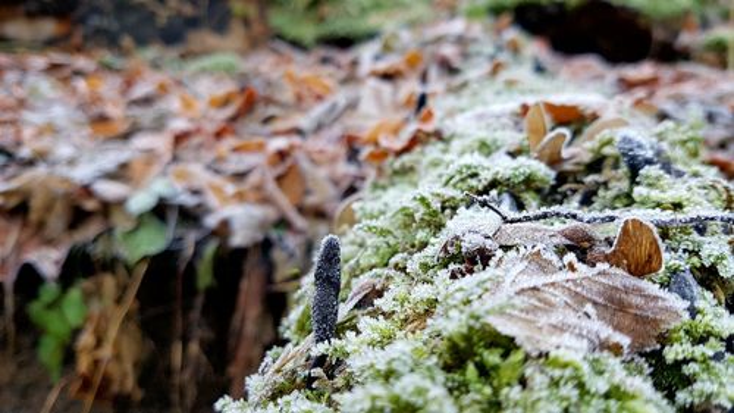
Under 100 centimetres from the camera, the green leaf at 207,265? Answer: Yes.
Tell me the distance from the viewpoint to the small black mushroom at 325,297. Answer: I'd say 28.0 centimetres.
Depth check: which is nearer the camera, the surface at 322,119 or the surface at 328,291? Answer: The surface at 328,291.
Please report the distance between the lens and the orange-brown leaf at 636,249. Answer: Somewhere near 26.0 centimetres.
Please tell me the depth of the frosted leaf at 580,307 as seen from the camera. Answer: Depth: 24.4 centimetres.
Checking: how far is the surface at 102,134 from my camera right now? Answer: Estimated at 63.5 centimetres.
